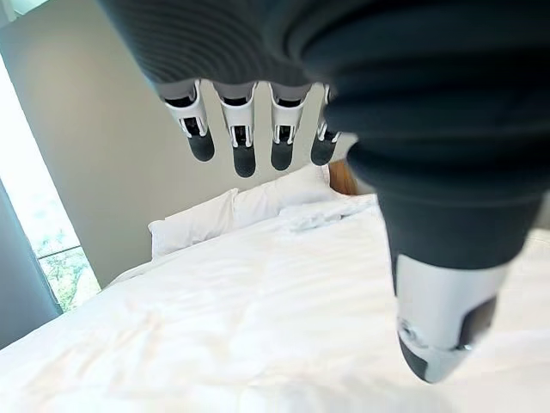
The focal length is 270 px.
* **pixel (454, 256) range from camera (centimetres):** 6.7
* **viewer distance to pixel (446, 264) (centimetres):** 7.0
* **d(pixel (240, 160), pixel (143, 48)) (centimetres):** 12.3
